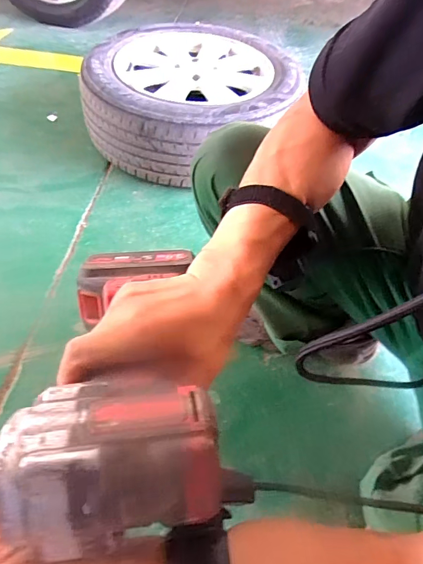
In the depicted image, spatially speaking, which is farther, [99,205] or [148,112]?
[99,205]

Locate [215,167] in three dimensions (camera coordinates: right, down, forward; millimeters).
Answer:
(4, -123, 404)

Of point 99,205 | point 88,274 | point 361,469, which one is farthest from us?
point 99,205

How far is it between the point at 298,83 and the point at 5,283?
0.802 meters

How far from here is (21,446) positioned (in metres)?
0.186

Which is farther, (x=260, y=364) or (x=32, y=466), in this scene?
(x=260, y=364)

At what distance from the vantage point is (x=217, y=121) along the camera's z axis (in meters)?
0.815

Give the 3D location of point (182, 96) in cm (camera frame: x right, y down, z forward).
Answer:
(-7.2, -45.0, 90.8)

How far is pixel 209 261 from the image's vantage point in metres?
0.306

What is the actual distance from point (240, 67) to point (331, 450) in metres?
0.940

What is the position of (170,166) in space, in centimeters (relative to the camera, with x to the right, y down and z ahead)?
(-9.6, -27.2, 88.0)

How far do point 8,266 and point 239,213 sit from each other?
0.629 meters

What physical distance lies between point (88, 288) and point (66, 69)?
4.172 ft

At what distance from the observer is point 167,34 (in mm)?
1074

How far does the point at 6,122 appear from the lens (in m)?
1.093

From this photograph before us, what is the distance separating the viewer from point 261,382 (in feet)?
2.155

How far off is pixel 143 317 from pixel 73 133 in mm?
1031

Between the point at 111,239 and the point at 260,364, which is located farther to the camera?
the point at 111,239

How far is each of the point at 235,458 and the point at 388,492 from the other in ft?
0.693

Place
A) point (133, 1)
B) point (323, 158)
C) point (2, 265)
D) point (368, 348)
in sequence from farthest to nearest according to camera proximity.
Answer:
point (133, 1)
point (2, 265)
point (368, 348)
point (323, 158)

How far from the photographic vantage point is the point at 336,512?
575 millimetres

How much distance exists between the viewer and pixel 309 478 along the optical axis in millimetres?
600

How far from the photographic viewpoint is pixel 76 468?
0.584 feet
